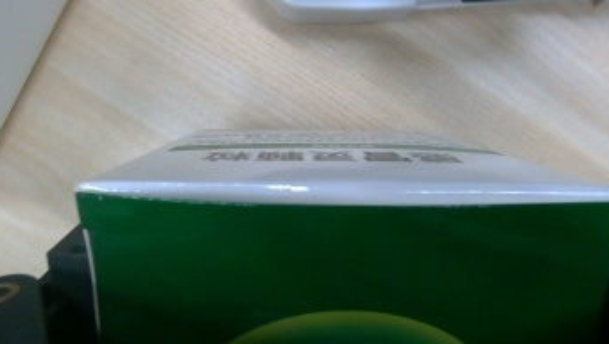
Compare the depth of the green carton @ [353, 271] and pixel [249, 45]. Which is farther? Pixel [249, 45]
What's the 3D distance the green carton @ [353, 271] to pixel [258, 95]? 0.107 metres
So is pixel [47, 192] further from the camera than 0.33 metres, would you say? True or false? False
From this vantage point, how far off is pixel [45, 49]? 0.144 metres
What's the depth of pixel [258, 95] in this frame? 0.149 metres
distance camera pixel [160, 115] 0.149 metres
